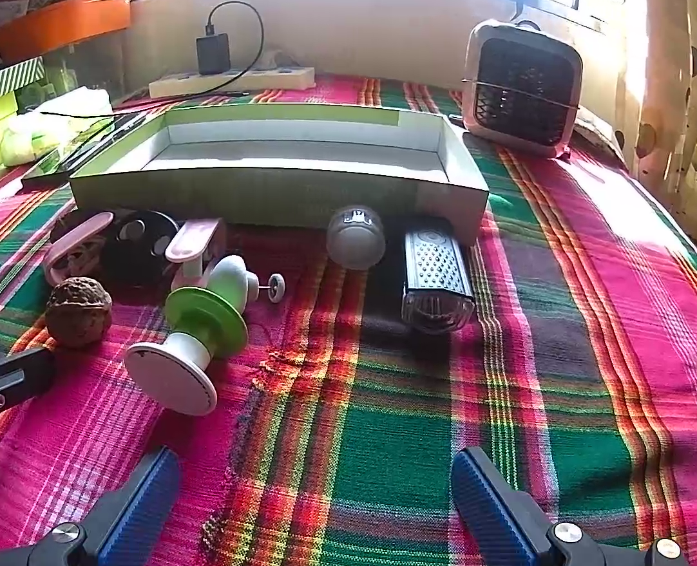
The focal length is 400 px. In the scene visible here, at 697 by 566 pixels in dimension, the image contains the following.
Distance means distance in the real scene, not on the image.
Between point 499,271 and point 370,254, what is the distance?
74 millimetres

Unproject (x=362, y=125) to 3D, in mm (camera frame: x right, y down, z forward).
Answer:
(14, -133, 315)

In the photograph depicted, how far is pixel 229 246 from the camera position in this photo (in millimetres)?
202

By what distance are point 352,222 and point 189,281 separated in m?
0.077

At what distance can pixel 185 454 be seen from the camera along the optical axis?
0.366 ft

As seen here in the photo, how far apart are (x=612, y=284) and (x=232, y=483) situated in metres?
0.233

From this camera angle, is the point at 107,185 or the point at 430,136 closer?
the point at 107,185

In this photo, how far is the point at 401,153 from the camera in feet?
1.035

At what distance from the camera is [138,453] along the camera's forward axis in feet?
0.357

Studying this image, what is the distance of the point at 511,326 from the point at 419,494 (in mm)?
90

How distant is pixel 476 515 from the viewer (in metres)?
0.086

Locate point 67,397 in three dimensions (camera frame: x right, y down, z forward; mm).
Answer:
(-110, 41, 121)

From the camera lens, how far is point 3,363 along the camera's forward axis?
10.0 centimetres

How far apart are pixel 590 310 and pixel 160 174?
241 millimetres

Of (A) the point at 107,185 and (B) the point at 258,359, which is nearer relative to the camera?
(B) the point at 258,359

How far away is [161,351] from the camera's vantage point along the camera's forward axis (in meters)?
0.103

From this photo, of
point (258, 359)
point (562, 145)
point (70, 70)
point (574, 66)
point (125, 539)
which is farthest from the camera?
point (70, 70)

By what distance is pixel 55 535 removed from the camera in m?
0.051

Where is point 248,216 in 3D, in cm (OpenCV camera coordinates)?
(-5.4, -3.7, 21.1)

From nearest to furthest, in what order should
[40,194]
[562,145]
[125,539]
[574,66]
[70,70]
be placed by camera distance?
1. [125,539]
2. [40,194]
3. [574,66]
4. [562,145]
5. [70,70]

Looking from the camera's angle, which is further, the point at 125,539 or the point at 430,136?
the point at 430,136

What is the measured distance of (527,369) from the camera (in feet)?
0.494
